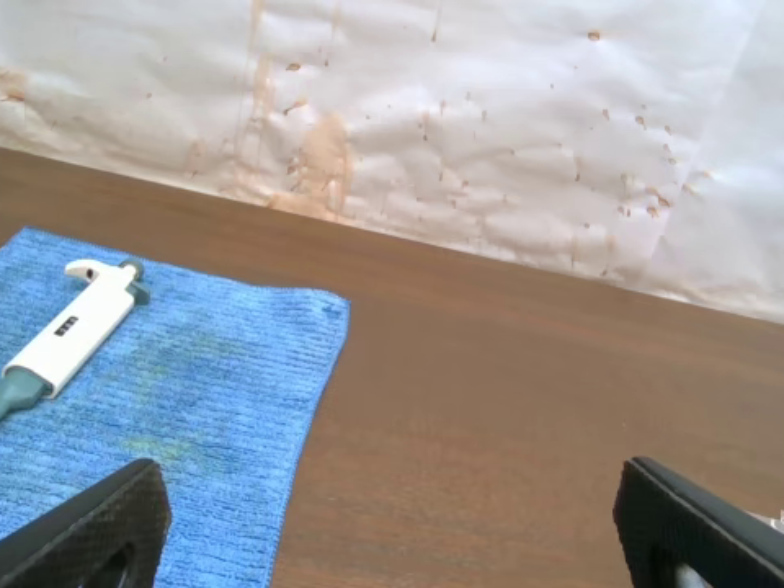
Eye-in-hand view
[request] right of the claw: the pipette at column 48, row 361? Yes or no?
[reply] no
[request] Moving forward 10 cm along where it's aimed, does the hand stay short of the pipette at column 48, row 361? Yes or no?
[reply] yes
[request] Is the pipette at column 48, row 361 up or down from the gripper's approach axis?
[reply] down
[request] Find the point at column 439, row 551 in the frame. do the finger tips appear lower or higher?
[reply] higher
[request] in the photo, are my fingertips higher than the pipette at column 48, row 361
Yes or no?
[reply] no
